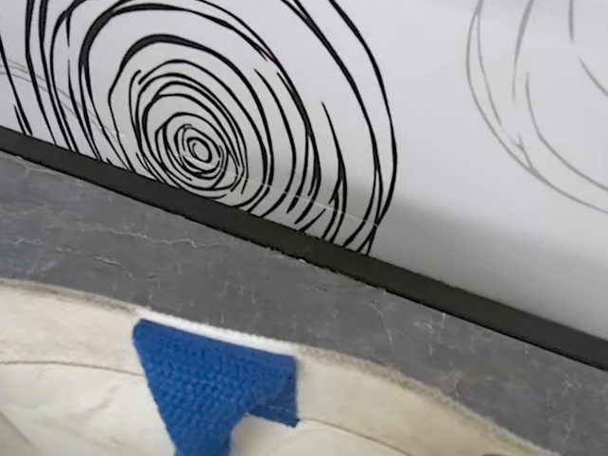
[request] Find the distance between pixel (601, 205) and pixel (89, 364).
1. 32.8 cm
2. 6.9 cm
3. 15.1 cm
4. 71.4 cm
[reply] 1. 32.8 cm
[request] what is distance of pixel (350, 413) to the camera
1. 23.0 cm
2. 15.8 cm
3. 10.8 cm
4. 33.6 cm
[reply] 2. 15.8 cm
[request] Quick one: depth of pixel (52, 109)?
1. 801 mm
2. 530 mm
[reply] 2. 530 mm
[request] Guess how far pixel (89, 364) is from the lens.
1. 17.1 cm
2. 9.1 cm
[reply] 1. 17.1 cm
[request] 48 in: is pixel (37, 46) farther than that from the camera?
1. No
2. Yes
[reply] 1. No
